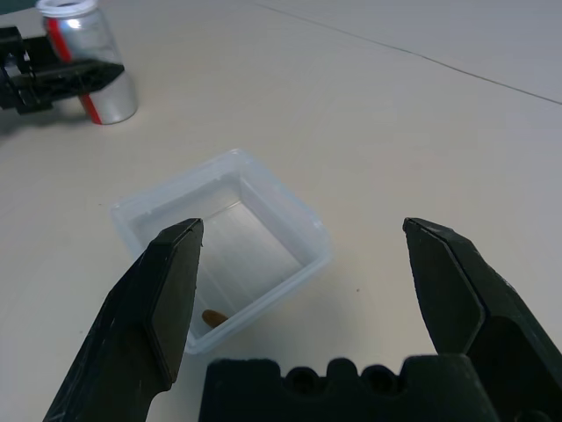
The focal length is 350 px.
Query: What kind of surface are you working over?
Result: I'm working over a smooth, pale, off-white surface.
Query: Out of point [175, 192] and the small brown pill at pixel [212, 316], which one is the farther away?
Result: point [175, 192]
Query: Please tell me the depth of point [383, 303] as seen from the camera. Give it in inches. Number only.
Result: 8.8
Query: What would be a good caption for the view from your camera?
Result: A robot gripper reaches toward an open plastic container while a second gripper waits nearby.
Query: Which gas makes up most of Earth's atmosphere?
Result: Nitrogen
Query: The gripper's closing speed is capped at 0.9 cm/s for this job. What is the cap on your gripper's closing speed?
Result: My gripper's closing speed is capped at 0.9 cm/s.
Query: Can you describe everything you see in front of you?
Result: A translucent plastic container with a small brown, oval object in one corner sits on a pale surface between my dark gripper fingers. At the upper left, another black gripper is next to a silver can with a red stripe.
